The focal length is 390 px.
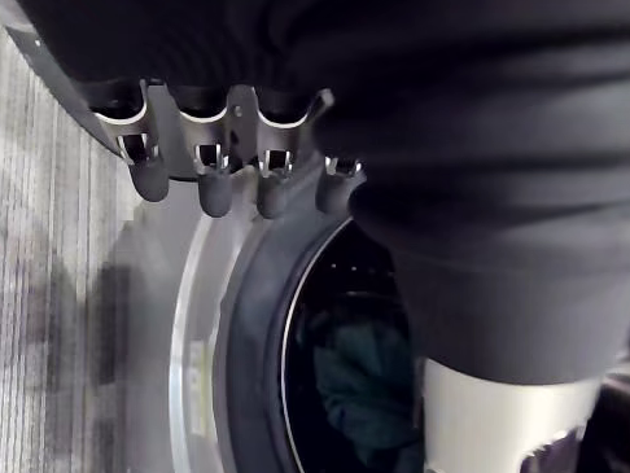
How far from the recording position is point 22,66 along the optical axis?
599 millimetres

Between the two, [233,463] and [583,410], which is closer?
[583,410]

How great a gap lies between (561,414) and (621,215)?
0.036 m

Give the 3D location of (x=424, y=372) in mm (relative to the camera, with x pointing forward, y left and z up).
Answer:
(80, -22, -28)

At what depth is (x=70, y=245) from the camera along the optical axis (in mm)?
577

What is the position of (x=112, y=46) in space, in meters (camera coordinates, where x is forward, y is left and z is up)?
(0.083, 0.043, 0.040)

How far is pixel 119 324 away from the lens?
591 mm

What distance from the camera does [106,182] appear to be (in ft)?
2.075

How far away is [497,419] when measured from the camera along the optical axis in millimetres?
72

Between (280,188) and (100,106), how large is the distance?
89 mm

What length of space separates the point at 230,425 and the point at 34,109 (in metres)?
0.570

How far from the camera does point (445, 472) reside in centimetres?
8.4

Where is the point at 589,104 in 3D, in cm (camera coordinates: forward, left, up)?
(4.8, -3.2, 1.5)

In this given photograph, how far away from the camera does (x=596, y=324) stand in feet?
0.194

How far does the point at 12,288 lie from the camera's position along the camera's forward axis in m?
0.522

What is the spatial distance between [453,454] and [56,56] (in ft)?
0.408

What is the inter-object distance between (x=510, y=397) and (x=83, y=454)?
0.653 metres

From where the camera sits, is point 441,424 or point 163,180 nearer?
point 441,424

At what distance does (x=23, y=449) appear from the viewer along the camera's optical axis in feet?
1.620

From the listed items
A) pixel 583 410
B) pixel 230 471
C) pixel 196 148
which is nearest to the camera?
pixel 583 410

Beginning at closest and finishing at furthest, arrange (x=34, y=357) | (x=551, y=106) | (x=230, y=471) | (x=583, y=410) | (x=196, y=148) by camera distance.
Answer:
(x=551, y=106)
(x=583, y=410)
(x=196, y=148)
(x=230, y=471)
(x=34, y=357)

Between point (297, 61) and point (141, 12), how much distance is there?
31 millimetres

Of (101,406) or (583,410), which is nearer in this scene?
(583,410)
